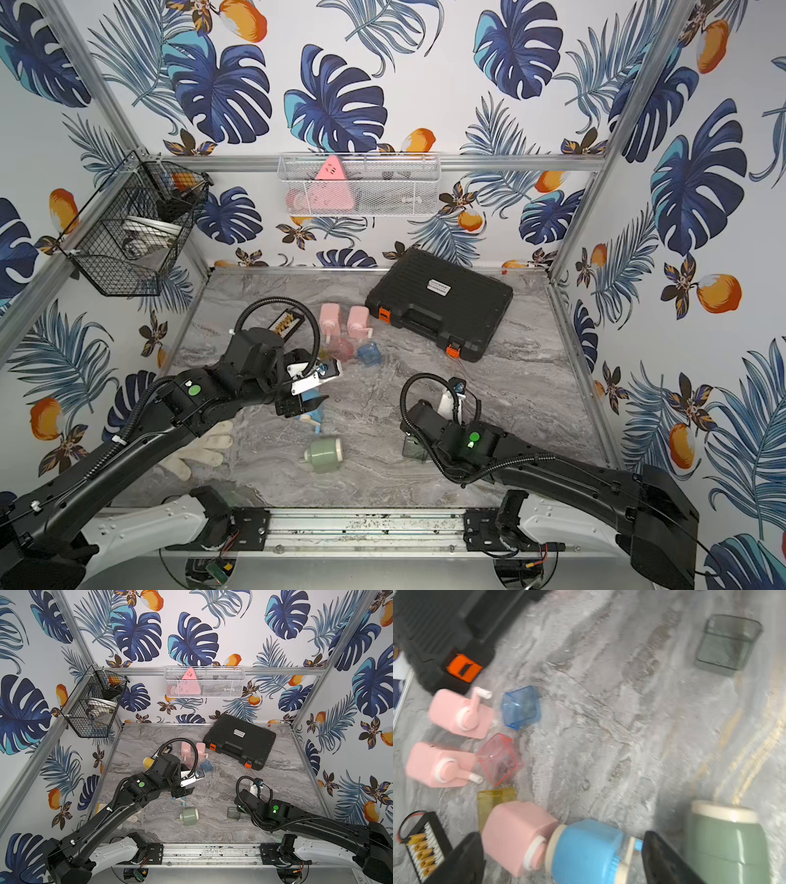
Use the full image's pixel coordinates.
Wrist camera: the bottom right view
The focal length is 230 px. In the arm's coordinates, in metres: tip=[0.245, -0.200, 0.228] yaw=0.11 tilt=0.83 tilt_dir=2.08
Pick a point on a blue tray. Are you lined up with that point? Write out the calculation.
Blue tray: at (521, 707)
Going straight down, the gripper lands at: (633, 805)
Offset right in the picture ~ -0.170 m
Offset up in the picture ~ 0.144 m
Picture right, in the arm's axes = (cos(yaw), sin(yaw)) = (cos(0.11), sin(0.11)) = (0.994, 0.110)
Picture up, in the arm's axes = (-sin(yaw), cos(yaw)) = (-0.110, 0.994)
Move = offset right * picture right + offset up * picture up = -0.170 * (0.994, 0.110) + 0.144 * (-0.110, 0.994) = (-0.185, 0.124) m
Target = tip + move = (0.245, -0.200) + (-0.185, 0.124) = (0.060, -0.076) m
Length of the move = sqrt((-0.185)**2 + 0.124**2) = 0.223 m
Lined up (within 0.02 m)? 0.223 >= 0.02, so no
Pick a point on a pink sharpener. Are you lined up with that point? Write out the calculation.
Pink sharpener: at (516, 833)
Going straight down, the gripper lands at: (633, 805)
Offset right in the picture ~ -0.122 m
Offset up in the picture ~ -0.026 m
Picture right, in the arm's axes = (cos(yaw), sin(yaw)) = (cos(0.11), sin(0.11)) = (0.994, 0.110)
Picture up, in the arm's axes = (-sin(yaw), cos(yaw)) = (-0.110, 0.994)
Move = offset right * picture right + offset up * picture up = -0.122 * (0.994, 0.110) + (-0.026) * (-0.110, 0.994) = (-0.118, -0.039) m
Target = tip + move = (0.245, -0.200) + (-0.118, -0.039) = (0.127, -0.239) m
Length of the move = sqrt((-0.118)**2 + (-0.039)**2) = 0.124 m
Lined up (within 0.02 m)? 0.124 >= 0.02, so no
